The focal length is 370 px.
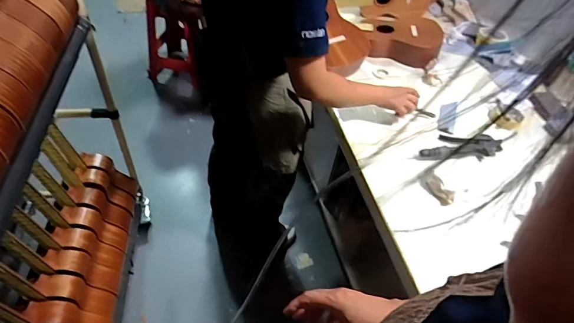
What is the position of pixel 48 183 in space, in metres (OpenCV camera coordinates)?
(-0.690, 0.064, 1.055)

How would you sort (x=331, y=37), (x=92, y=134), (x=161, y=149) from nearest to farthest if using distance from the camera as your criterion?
(x=331, y=37), (x=92, y=134), (x=161, y=149)

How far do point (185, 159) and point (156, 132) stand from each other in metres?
0.197

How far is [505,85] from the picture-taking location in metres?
1.079

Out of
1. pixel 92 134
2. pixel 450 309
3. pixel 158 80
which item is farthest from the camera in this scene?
pixel 158 80

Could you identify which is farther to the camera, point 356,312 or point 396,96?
point 396,96

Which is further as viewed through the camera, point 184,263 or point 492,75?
point 184,263

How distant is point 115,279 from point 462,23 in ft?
4.952

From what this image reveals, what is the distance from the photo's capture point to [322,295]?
0.485 metres

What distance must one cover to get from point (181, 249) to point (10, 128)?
0.963 m

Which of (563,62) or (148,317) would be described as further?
(148,317)

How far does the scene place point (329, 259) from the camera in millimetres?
1561

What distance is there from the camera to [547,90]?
109.0 cm

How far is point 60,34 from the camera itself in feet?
2.669

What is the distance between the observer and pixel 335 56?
1019 millimetres

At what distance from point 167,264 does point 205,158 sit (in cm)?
67.7

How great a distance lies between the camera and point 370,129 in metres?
0.968

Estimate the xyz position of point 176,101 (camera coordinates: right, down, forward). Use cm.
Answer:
(-61.6, -33.3, 203.5)

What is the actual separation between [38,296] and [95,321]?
175 millimetres

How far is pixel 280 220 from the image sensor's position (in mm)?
1592

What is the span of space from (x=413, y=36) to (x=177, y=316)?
124.1 cm

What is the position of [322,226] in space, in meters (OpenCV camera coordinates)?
(0.156, 0.288, 1.628)

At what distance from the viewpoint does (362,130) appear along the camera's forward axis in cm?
96.3
